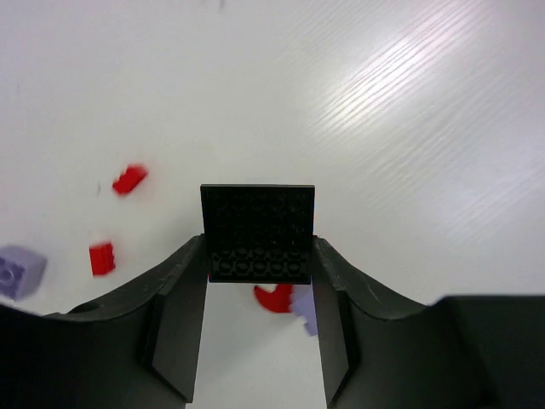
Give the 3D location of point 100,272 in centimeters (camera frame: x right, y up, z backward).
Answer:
(-13.7, -5.3, -25.9)

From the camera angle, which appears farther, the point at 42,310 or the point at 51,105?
the point at 42,310

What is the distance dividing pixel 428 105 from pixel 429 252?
0.110 metres

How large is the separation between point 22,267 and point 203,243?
7.95 inches

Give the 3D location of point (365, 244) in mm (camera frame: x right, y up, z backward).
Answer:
(69, -31, -257)

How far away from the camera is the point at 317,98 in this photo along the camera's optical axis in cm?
24.3

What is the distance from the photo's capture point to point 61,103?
0.831 ft

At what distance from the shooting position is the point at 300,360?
0.274 metres

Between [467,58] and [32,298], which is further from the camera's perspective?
[32,298]

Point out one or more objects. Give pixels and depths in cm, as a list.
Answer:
- lavender brick (20, 271): 25.3 cm
- black studded plate (257, 218): 14.3 cm

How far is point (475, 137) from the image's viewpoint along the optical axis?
24.1 centimetres

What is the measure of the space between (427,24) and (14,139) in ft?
1.057

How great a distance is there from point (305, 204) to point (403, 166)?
0.138 m

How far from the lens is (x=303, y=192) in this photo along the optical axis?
13.8 centimetres

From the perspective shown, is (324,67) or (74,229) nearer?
(324,67)

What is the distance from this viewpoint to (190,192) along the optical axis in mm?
258

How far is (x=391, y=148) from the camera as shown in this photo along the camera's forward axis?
245 millimetres

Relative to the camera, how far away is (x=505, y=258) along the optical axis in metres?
0.252
